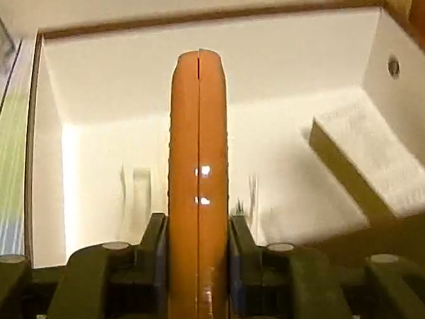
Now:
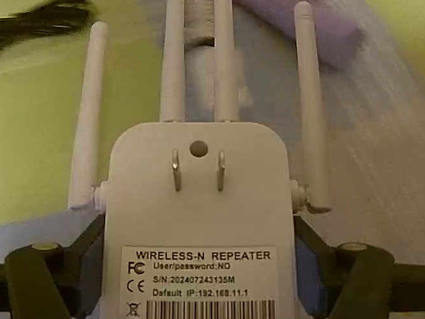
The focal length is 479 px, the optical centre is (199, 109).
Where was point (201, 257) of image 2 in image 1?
out of view
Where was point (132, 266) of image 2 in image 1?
out of view
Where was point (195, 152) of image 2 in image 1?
out of view
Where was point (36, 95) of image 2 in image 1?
out of view
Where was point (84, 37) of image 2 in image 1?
out of view
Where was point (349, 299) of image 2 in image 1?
on the gripper
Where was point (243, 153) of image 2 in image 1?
out of view
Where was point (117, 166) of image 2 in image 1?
out of view
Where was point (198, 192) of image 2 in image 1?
out of view
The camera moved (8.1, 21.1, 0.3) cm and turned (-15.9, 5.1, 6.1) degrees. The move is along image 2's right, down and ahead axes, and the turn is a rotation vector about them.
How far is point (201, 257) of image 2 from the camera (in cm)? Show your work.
Same point in image 1: out of view, so can't triangulate
Depth ≈ 12.8 cm
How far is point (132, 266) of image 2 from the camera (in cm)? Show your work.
Same point in image 1: out of view, so can't triangulate
Depth ≈ 12.6 cm
